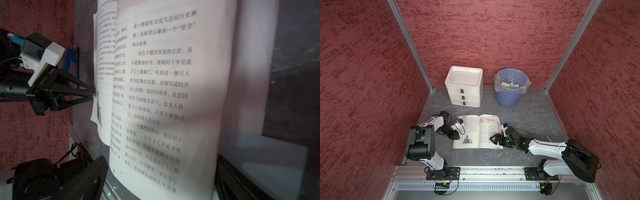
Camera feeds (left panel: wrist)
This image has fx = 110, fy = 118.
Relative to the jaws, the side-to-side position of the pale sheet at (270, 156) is 7.9 cm right.
